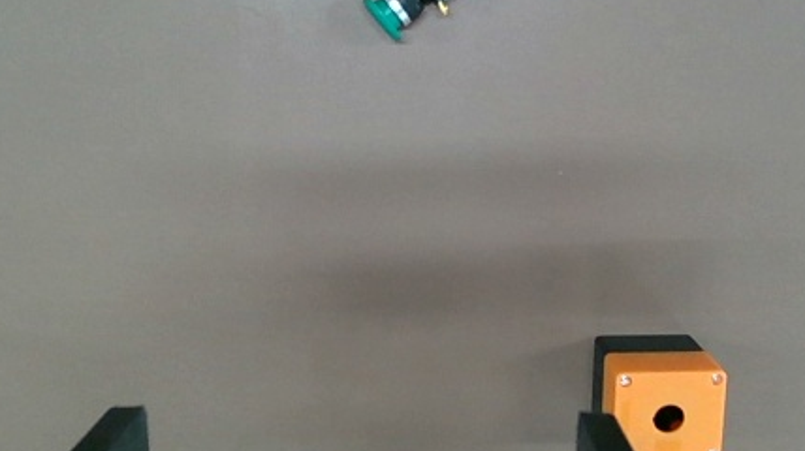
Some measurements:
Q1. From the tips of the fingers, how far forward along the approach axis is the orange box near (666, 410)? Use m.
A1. The orange box near (666, 410): 0.34 m.

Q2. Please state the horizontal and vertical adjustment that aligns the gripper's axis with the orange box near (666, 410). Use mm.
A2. Go 192 mm to the right and 157 mm down.

